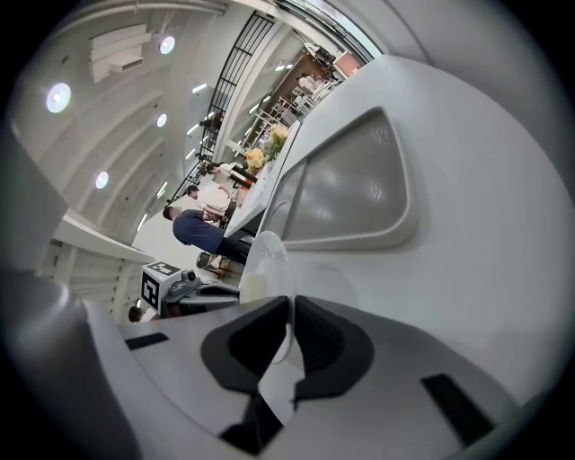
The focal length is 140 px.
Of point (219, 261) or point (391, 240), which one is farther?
point (219, 261)

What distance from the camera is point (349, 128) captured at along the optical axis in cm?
21.7

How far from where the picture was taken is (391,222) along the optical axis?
116 mm

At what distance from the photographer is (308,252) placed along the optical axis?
0.216 m

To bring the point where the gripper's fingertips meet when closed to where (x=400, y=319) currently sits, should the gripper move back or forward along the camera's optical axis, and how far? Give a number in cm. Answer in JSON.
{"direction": "back", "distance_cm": 2.4}

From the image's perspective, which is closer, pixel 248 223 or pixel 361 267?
pixel 361 267

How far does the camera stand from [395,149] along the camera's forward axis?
0.129 m

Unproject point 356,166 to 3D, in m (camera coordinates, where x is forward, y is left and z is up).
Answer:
(0.184, -0.101, 0.096)

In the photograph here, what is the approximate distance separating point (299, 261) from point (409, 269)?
0.520ft

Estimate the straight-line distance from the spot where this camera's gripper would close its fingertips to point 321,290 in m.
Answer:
0.081

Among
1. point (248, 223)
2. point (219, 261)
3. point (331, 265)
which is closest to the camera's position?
point (331, 265)

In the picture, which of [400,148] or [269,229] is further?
[269,229]

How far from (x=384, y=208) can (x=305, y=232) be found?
0.128 meters

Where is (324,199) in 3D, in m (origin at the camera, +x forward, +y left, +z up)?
(0.220, -0.059, 0.051)

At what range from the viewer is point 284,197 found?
35.1cm

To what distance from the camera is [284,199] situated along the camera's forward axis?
0.345m

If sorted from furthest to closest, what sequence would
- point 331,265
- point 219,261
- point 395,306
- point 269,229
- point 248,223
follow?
point 219,261, point 248,223, point 269,229, point 331,265, point 395,306

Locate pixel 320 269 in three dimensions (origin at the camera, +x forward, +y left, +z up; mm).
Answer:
(182, -42, -56)

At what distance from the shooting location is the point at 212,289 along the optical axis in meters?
0.228

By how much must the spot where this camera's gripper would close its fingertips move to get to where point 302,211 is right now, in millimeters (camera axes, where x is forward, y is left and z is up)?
(155, -31, 88)

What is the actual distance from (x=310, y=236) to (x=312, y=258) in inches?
1.36

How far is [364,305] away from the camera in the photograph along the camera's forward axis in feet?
0.376

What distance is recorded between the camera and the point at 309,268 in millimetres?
200

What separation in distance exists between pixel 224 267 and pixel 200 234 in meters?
2.316

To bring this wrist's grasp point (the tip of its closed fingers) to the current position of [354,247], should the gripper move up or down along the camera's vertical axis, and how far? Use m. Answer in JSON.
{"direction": "up", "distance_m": 0.033}

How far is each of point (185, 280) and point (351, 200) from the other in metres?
0.321
